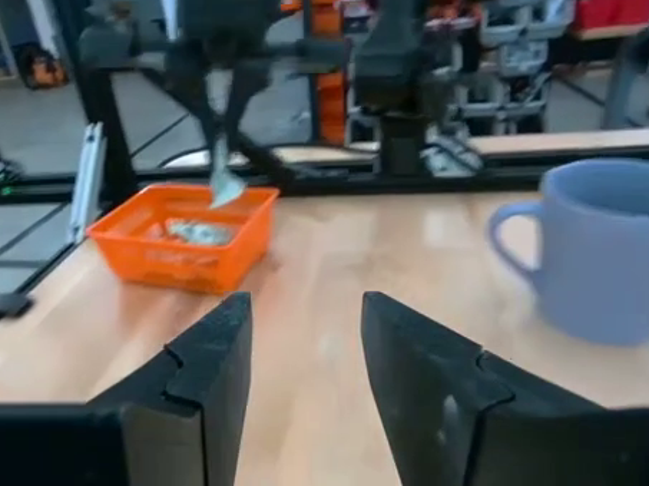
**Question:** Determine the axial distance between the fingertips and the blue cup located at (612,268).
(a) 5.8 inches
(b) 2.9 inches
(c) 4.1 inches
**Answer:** a

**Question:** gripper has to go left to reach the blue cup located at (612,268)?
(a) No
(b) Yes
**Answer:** a

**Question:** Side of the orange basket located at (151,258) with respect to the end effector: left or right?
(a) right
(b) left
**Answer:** b

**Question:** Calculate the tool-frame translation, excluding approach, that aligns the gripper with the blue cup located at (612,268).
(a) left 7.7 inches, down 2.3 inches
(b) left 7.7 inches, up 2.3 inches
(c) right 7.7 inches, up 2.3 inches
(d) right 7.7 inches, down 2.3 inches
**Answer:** d

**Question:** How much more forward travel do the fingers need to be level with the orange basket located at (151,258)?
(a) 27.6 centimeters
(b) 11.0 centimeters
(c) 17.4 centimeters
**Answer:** a

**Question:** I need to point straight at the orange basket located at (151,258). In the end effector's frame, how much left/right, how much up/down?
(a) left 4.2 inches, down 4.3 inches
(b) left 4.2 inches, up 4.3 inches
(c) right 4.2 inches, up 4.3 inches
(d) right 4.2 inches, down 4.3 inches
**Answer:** a

